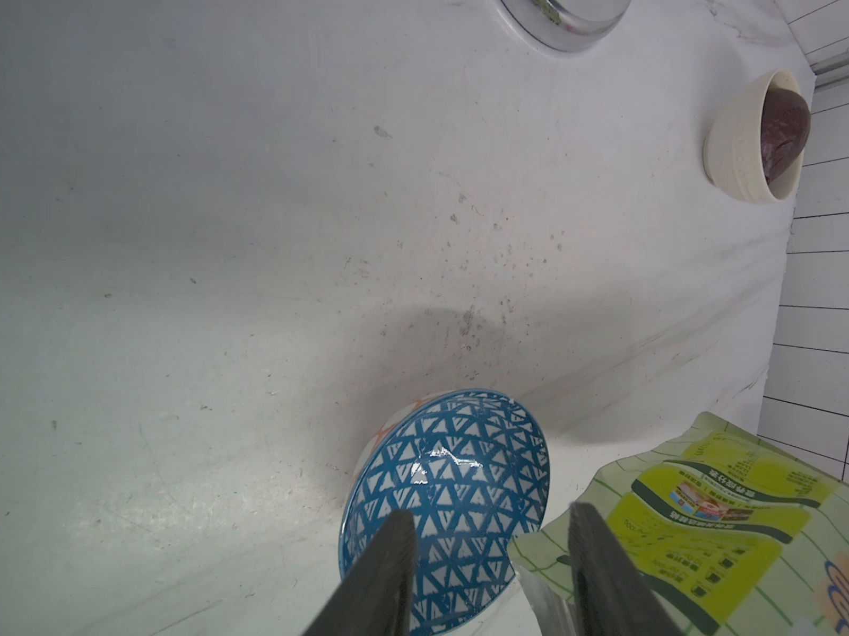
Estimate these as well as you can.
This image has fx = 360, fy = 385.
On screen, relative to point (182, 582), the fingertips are higher.
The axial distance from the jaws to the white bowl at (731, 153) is 30.2 cm.
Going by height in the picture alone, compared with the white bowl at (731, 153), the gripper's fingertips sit lower.
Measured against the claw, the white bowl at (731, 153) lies right.
